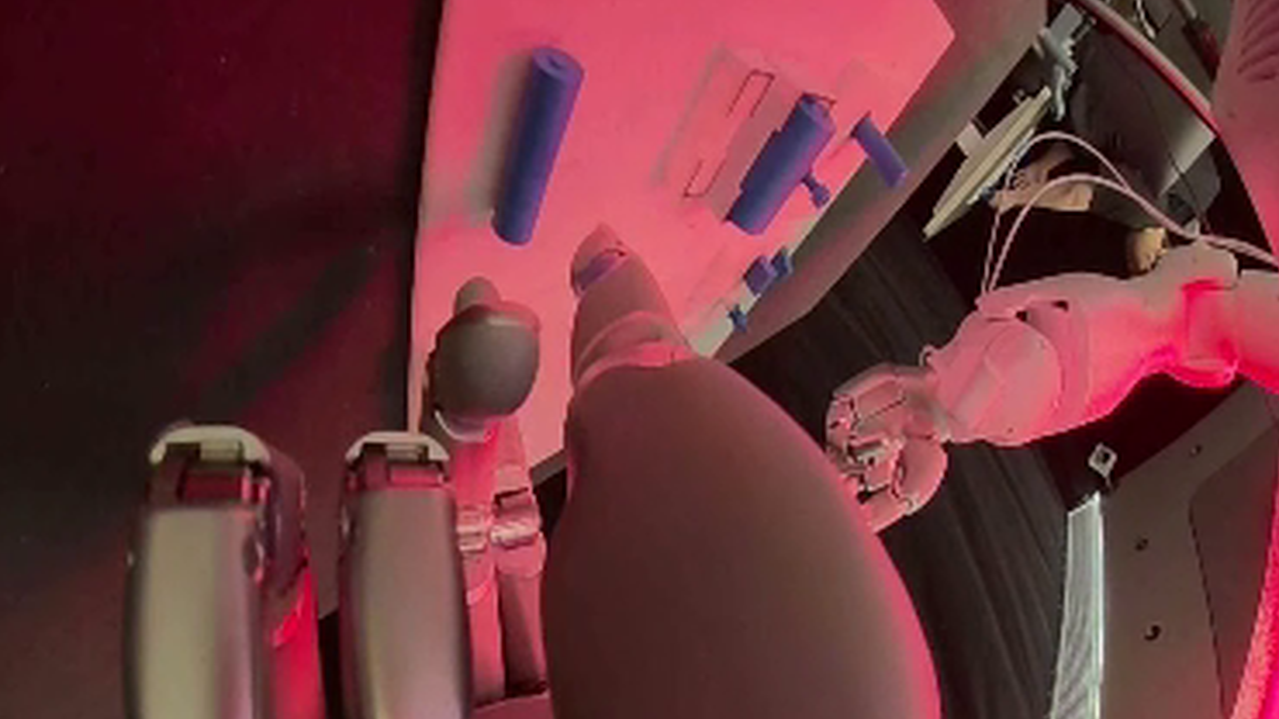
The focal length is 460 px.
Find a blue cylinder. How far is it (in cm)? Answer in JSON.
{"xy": [554, 77], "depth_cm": 10.3}
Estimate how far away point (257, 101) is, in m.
0.077
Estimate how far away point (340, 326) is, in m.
0.145
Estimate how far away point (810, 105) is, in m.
0.166
